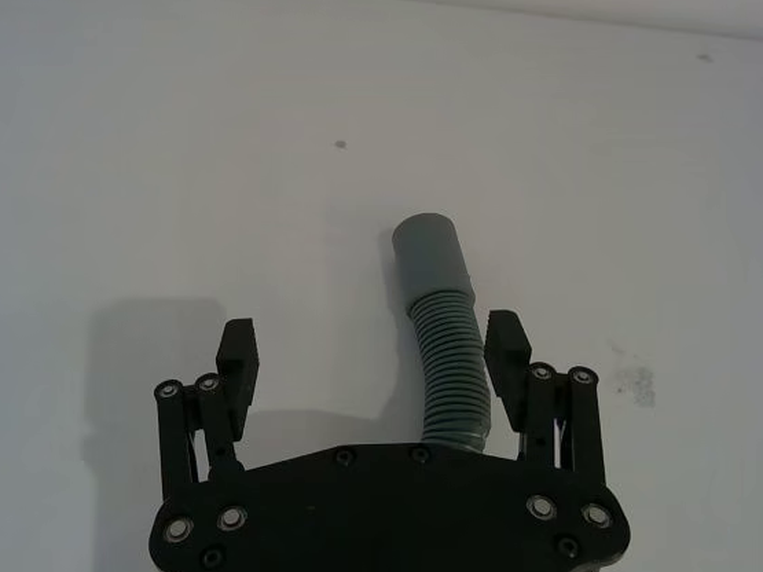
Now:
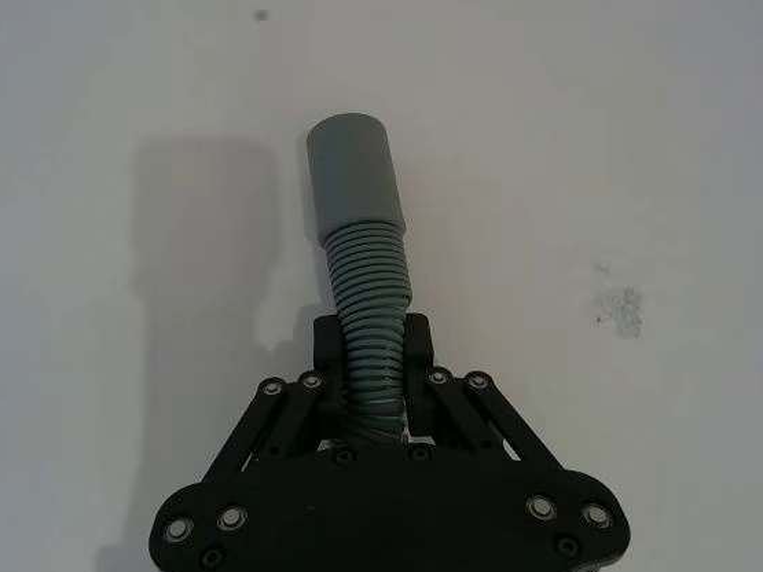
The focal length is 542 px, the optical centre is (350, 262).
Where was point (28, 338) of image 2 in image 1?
[140, 365]
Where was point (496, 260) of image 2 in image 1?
[533, 337]
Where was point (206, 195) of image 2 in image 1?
[297, 267]
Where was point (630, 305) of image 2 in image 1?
[644, 381]
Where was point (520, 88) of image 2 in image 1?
[544, 212]
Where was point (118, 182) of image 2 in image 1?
[225, 250]
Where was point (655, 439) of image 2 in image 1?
[677, 490]
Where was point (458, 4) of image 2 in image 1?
[493, 149]
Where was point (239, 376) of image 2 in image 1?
[322, 411]
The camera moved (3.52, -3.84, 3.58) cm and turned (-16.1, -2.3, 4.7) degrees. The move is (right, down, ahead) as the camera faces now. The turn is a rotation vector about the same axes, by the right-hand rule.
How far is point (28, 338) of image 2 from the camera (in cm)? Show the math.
Same point in image 1: (140, 365)
Lens distortion: small
With the camera's turn undone = (140, 365) rotated by (16.1, 2.3, -4.7) degrees = (171, 227)
Shift in x = 171 - 28 = 143 px
Pixels from centre = 171 - 350 = -179 px
Depth = (focal length * move right - pixels from centre * move ahead) / shift = (542 * 3.52 - (-179) * 3.58) / 143 = (1907.84 - (-640.82)) / 143 = 2548.66 / 143 = 17.8 cm
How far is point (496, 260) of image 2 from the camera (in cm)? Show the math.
Same point in image 1: (533, 337)
Lens distortion: small
With the camera's turn undone = (533, 337) rotated by (16.1, 2.3, -4.7) degrees = (558, 167)
Shift in y = 167 - 260 = -93 px
Pixels from centre = 167 - 262 = -95 px
Depth = (focal length * move down - pixels from centre * move ahead) / shift = (542 * (-3.84) - (-95) * 3.58) / (-93) = (-2081.28 - (-340.1)) / (-93) = -1741.18 / (-93) = 18.7 cm
